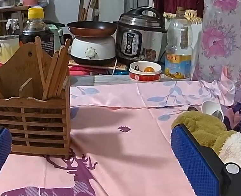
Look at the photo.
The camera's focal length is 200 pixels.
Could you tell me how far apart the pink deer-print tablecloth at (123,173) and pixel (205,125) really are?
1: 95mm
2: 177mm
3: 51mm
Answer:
2
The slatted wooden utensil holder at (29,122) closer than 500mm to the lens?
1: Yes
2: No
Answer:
1
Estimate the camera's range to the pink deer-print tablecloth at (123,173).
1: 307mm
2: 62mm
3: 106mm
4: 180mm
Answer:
1
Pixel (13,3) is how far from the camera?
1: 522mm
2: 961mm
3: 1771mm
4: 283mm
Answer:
3
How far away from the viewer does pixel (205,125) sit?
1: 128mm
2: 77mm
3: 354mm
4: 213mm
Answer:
3
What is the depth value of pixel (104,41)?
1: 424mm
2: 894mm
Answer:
2
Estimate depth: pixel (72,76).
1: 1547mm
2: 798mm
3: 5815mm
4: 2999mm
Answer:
2
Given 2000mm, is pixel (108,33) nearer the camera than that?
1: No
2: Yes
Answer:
2
